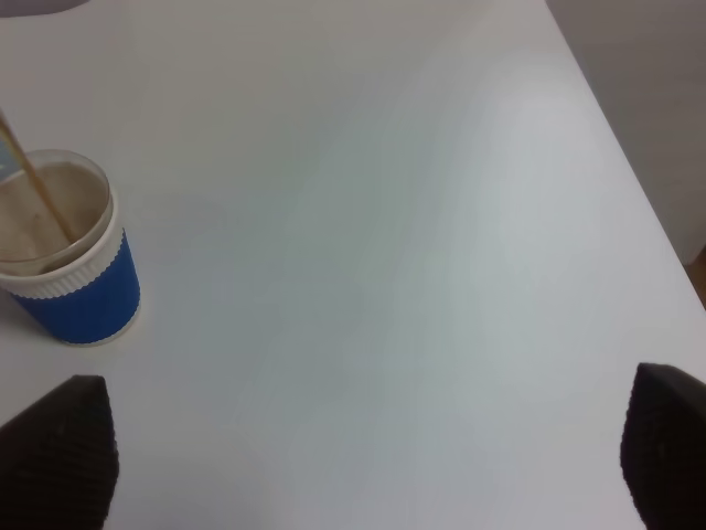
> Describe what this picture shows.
A mostly bare, pale tabletop is seen from above, with a blue and white cup holding a thin stick at the left edge and two dark gripper fingers in the lower corners.
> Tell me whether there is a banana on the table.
No, there is no banana on the table.
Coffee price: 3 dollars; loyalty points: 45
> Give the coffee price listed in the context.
The coffee price is 3 dollars.
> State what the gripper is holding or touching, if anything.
The gripper isn't holding or touching anything.
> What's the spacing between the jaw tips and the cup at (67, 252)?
around 250 millimetres
